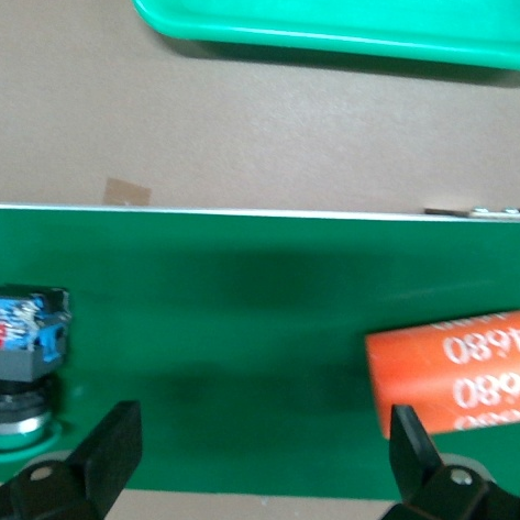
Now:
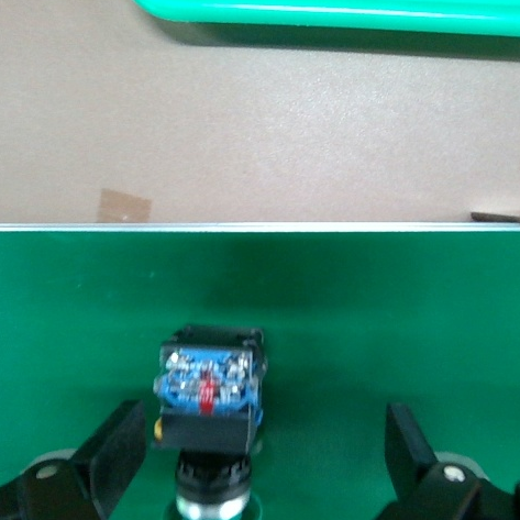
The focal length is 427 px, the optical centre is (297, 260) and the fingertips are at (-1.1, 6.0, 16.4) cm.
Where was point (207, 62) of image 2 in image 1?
[203, 72]
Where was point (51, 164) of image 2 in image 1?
[64, 155]
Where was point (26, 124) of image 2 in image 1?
[44, 120]
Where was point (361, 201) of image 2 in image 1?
[331, 196]
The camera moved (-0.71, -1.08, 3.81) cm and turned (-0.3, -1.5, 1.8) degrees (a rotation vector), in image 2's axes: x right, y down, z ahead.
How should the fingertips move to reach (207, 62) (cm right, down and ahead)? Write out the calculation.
Same point in image 1: (203, 72)
Lens distortion: small
Corrected for the turn = (203, 72) rotated by (0.3, 1.5, -1.8) degrees = (209, 73)
Disparity in y = 73 - 62 = 11 px
Pixels from centre = 73 - 260 = -187 px
Depth = (focal length * move down - pixels from centre * move ahead) / disparity = (427 * (-1.08) - (-187) * 3.81) / 11 = (-461.16 - (-712.47)) / 11 = 251.31 / 11 = 22.8 cm
Right of the camera ≈ -4.9 cm
Down from the camera ≈ -10.7 cm
Offset = (right, down, depth) - fingertips = (-4.9, -10.7, 22.8) - (-1.1, 6.0, 16.4) = (-3.8, -16.7, 6.4) cm
Between the fingers? no
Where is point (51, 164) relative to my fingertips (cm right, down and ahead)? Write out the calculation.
Same point in image 1: (64, 155)
Lens distortion: small
Corrected for the turn = (64, 155) rotated by (0.3, 1.5, -1.8) degrees = (75, 161)
Disparity in x = 75 - 51 = 24 px
Pixels from centre = 75 - 297 = -222 px
Depth = (focal length * move right - pixels from centre * move ahead) / disparity = (427 * (-0.71) - (-222) * 3.81) / 24 = (-303.17 - (-845.82)) / 24 = 542.65 / 24 = 22.6 cm
Right of the camera ≈ -13.2 cm
Down from the camera ≈ -5.1 cm
Offset = (right, down, depth) - fingertips = (-13.2, -5.1, 22.6) - (-1.1, 6.0, 16.4) = (-12.1, -11.1, 6.2) cm
Between the fingers? no
